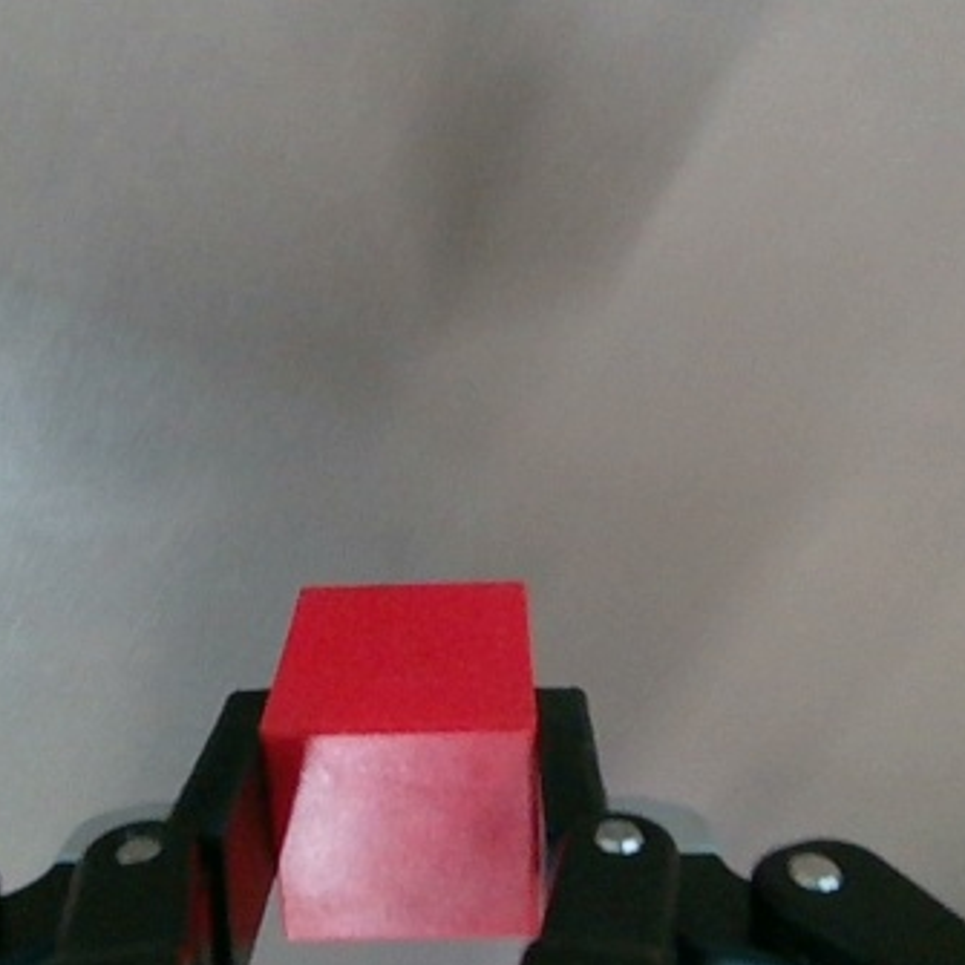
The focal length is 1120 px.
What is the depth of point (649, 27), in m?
0.211
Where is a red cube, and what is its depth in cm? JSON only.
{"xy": [398, 727], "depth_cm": 14.0}
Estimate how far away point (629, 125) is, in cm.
21.9
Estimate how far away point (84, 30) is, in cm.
19.5
